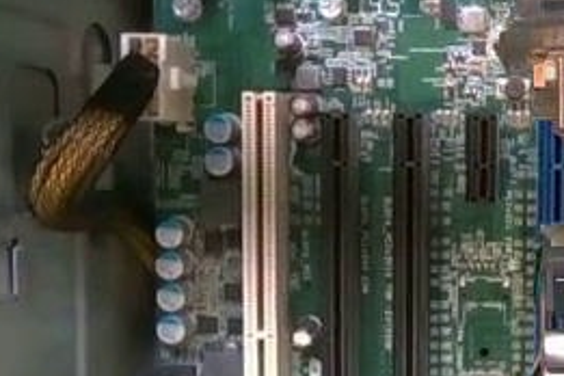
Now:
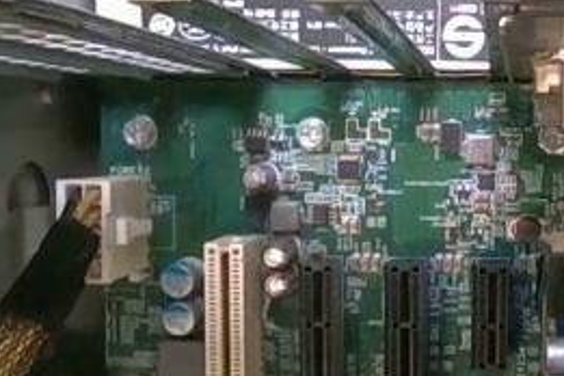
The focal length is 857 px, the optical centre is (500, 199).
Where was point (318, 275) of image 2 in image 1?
[337, 121]
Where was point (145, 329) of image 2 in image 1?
[189, 175]
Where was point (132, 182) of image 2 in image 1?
[182, 44]
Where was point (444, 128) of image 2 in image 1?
[443, 2]
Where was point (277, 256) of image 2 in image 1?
[303, 104]
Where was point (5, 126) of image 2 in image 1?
out of view
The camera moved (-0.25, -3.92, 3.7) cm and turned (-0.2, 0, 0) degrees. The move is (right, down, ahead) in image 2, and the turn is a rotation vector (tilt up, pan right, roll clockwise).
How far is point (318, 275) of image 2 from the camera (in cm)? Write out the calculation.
Match in image 1: (337, 121)
Lens distortion: small
Without the rotation = (337, 121) rotated by (0.2, 0, 0) degrees = (337, 118)
Parallax in y = 118 - 275 = -157 px
Pixels from centre = 118 - 199 = -81 px
Depth = (focal length * move down - pixels from centre * move ahead) / parallax = (857 * (-3.92) - (-81) * 3.7) / (-157) = (-3359.44 - (-299.7)) / (-157) = -3059.74 / (-157) = 19.5 cm
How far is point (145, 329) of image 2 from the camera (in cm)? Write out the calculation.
Match in image 1: (189, 175)
Lens distortion: small
Without the rotation = (189, 175) rotated by (0.2, 0, 0) degrees = (189, 172)
Parallax in y = 172 - 329 = -157 px
Pixels from centre = 172 - 199 = -27 px
Depth = (focal length * move down - pixels from centre * move ahead) / parallax = (857 * (-3.92) - (-27) * 3.7) / (-157) = (-3359.44 - (-99.9)) / (-157) = -3259.54 / (-157) = 20.8 cm
